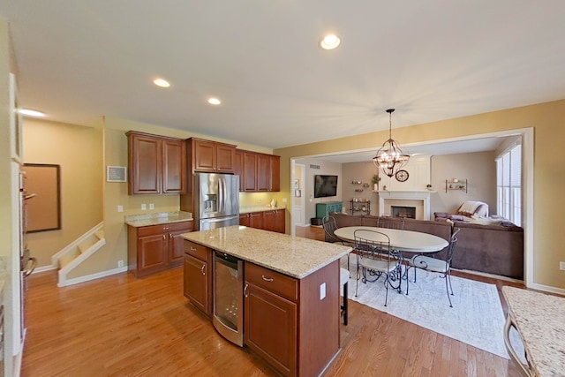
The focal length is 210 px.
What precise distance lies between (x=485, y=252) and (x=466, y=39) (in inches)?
135

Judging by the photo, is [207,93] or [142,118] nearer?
[207,93]

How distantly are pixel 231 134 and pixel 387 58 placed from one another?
353 cm

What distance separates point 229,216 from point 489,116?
15.7 ft

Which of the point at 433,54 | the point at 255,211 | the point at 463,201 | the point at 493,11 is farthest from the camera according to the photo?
the point at 463,201

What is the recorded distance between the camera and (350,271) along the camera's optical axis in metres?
3.76

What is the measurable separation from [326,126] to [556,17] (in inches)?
112

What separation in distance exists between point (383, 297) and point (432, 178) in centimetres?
650

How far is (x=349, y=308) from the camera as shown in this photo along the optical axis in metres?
2.65

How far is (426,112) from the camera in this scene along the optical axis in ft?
11.0

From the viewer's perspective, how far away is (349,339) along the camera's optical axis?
2109 mm

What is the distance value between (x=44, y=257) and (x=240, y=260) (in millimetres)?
4291

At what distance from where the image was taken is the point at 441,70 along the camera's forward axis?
217 cm

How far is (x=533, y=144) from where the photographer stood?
3062mm

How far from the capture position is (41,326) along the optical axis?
2.29m

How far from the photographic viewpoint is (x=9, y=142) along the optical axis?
4.99 feet

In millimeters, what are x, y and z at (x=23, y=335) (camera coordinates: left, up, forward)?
(2496, -1420, 2070)

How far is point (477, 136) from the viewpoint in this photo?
3.44 m

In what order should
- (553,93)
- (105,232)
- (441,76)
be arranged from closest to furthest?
(441,76)
(553,93)
(105,232)

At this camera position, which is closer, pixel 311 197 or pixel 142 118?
pixel 142 118

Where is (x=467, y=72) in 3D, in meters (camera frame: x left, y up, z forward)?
(-1.91, 1.19, 2.21)

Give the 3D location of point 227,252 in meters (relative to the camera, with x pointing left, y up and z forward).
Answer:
(0.50, -0.58, 1.97)

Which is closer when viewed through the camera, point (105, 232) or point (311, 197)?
point (105, 232)
